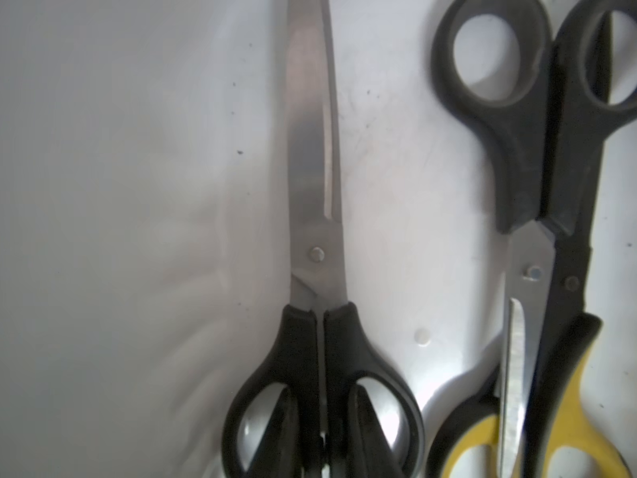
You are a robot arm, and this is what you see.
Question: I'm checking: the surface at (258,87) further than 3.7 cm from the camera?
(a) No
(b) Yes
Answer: b

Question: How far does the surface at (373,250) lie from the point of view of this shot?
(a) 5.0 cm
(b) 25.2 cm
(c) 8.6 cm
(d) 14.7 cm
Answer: c

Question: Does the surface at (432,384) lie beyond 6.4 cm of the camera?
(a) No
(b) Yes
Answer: b

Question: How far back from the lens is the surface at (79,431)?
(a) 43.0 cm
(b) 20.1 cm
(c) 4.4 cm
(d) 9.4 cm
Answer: d

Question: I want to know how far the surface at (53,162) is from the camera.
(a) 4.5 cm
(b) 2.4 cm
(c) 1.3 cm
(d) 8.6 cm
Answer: d

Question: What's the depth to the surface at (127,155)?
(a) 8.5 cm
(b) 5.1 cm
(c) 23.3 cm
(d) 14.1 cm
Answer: a

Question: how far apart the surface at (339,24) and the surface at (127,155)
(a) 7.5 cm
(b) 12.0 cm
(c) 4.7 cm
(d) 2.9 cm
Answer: a

